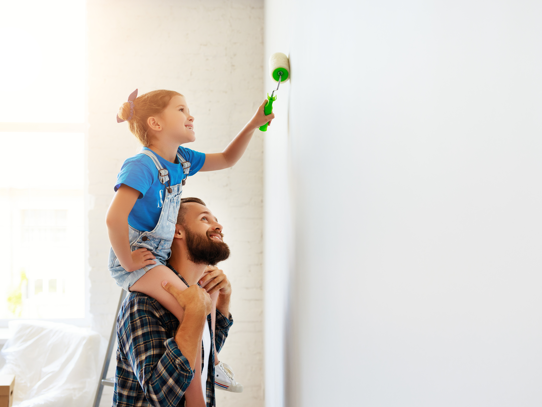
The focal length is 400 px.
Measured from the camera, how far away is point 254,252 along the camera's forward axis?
294 centimetres

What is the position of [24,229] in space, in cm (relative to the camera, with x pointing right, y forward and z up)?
(-197, 320, -20)

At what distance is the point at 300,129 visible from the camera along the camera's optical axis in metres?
1.12

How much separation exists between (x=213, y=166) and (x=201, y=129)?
4.57 ft

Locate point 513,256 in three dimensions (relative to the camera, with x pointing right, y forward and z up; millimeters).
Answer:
(154, 257, -33)

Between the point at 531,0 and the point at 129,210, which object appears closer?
the point at 531,0

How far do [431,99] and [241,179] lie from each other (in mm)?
2612

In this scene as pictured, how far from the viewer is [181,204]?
1555 millimetres

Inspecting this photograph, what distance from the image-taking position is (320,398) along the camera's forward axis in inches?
33.2

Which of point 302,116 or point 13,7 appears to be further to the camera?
point 13,7

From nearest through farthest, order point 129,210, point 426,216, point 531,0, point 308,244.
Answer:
point 531,0, point 426,216, point 308,244, point 129,210

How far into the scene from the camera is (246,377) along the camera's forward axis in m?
2.86

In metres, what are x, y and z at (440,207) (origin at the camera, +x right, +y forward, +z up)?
(0.15, 0.35, 0.00)

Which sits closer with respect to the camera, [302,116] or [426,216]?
[426,216]

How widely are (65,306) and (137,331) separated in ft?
7.78

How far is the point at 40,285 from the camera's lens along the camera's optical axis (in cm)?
319

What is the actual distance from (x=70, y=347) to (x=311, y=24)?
105 inches

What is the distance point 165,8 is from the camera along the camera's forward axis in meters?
2.94

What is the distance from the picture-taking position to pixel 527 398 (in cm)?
25

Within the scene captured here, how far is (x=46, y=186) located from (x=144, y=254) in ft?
7.91

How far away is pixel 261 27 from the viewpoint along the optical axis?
2.99m

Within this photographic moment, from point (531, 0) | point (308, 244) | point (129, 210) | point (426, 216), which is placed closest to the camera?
point (531, 0)

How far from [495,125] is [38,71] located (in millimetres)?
3761
